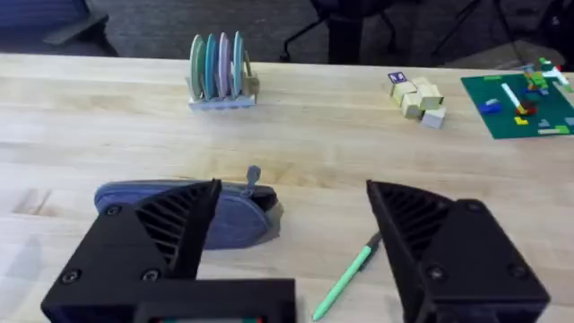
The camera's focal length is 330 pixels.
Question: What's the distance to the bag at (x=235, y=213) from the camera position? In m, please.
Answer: 0.409m.

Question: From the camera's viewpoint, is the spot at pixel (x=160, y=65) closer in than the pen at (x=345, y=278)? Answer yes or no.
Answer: No.

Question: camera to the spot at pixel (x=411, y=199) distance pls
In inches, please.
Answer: 5.9in.

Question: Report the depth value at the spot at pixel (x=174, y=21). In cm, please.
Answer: 256.6cm.

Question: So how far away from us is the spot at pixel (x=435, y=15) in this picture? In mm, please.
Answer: 2367mm.

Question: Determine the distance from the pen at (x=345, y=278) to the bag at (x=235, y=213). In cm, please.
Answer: 15.9cm.

